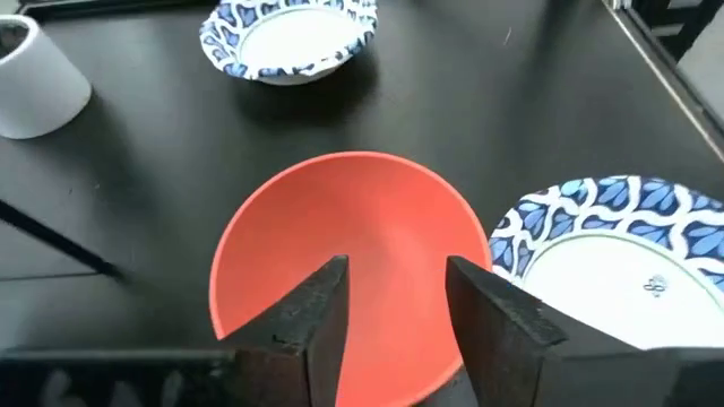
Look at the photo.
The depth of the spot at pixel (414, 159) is 320 millimeters.
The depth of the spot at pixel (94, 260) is 273 millimeters.
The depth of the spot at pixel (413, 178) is 238 millimeters.
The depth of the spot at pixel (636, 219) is 248 millimeters.
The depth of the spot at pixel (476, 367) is 83 millimeters.
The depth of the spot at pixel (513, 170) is 308 millimeters.
